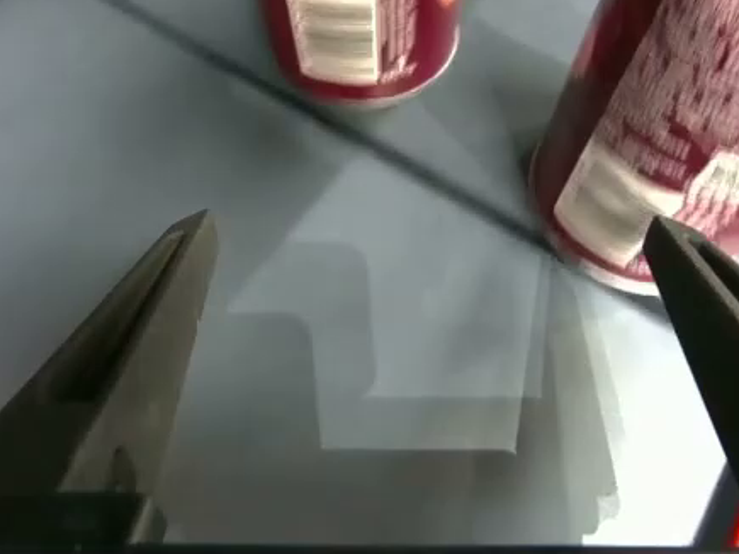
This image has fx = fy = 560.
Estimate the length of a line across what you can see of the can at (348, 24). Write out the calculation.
True span ≈ 5.9 cm
Edge pixels: (267, 24), (457, 24)
Span in the image = 457 − 267 = 190 px
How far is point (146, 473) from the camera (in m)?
0.09
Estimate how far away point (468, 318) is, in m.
0.16
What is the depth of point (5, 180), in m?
0.18
